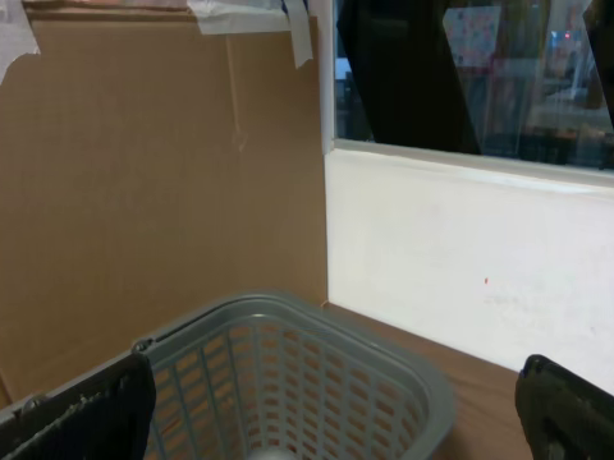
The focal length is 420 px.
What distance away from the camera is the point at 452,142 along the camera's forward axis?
0.707m

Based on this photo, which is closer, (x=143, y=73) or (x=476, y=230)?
(x=143, y=73)

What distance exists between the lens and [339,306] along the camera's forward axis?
955 mm

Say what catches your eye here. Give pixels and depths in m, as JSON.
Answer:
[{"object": "cardboard panel", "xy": [113, 192], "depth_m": 0.516}, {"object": "grey basket", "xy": [303, 371], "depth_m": 0.501}]

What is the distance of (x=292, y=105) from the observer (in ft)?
2.392

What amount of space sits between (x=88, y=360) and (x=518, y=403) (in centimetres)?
56.2

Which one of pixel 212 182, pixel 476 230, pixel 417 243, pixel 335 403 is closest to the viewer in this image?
pixel 335 403

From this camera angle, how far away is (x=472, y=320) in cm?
76.1

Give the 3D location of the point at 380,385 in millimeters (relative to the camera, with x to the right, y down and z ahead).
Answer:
(75, 157, 416)

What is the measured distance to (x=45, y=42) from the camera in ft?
1.425

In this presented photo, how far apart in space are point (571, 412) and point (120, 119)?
53.6 centimetres

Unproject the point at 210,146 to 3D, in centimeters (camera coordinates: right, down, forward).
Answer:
(-13.9, -12.2, 61.3)

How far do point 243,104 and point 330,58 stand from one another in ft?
0.727

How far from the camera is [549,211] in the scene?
2.023 feet

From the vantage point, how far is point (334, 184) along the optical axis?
0.847 meters

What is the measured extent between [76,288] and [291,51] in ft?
1.591

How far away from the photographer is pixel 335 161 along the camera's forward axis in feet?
2.712

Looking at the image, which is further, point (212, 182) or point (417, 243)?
point (417, 243)
